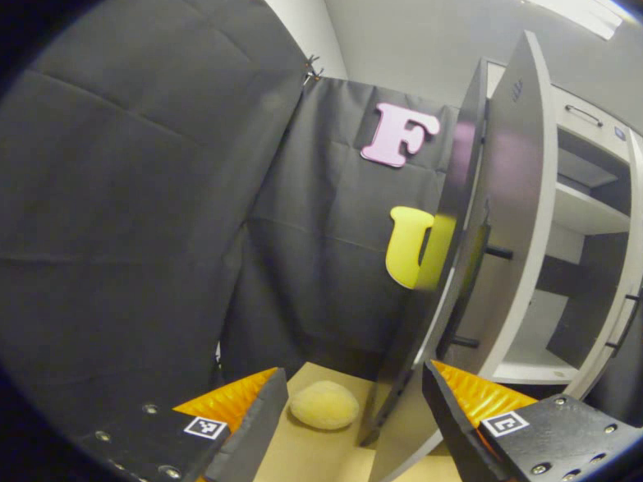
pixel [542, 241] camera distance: 0.16 m
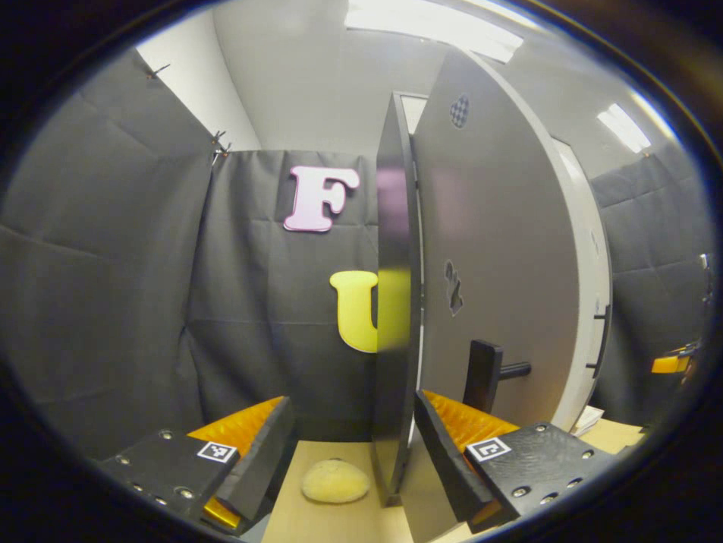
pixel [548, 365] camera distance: 0.11 m
